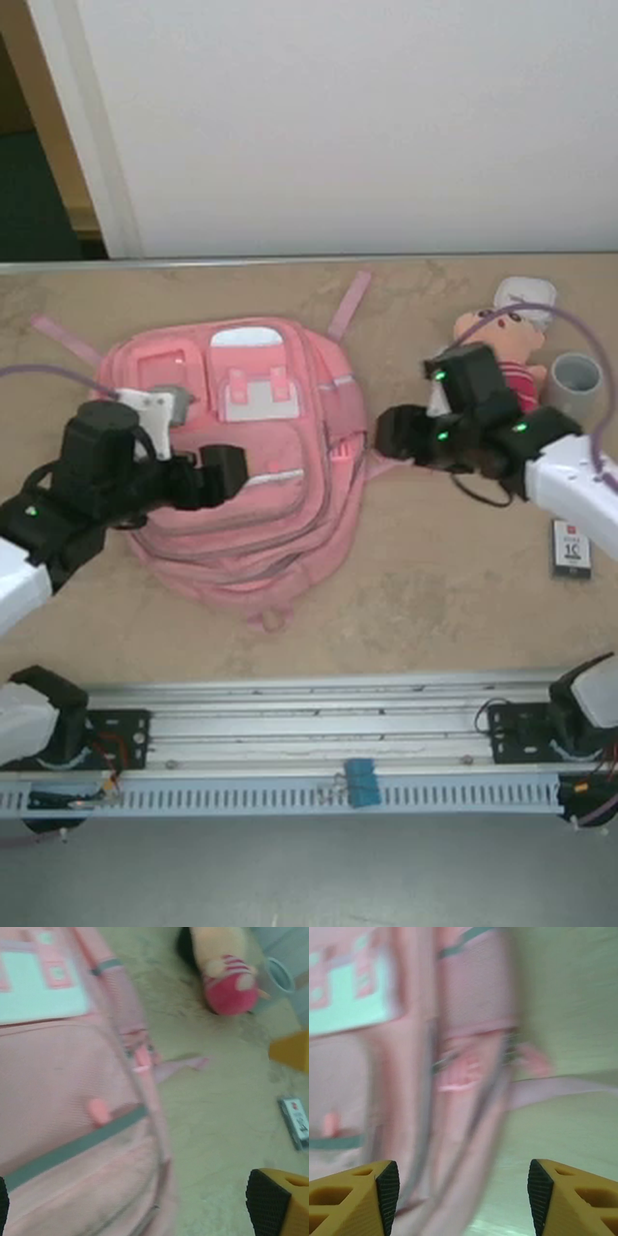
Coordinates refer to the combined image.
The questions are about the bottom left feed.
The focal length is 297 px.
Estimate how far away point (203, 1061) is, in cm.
43.6
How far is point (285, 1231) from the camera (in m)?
0.073
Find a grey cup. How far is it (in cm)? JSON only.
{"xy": [280, 977], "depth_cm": 53.8}
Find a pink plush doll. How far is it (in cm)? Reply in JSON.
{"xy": [227, 969], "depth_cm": 44.3}
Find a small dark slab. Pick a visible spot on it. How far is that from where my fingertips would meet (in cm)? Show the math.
Where the fingertips would meet: at (128, 1188), depth ≈ 9.3 cm
Small dark slab: at (298, 1123), depth ≈ 48.6 cm
Ahead = object depth − fingertip depth = 48.6 − 9.3 = 39.3 cm
Right of the fingertips ≈ 29.1 cm
Down from the fingertips ≈ 3.8 cm
Total distance = √(ahead² + right² + down²) = √(39.3² + 29.1² + 3.8²) = 49.0 cm
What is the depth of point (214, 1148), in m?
0.383
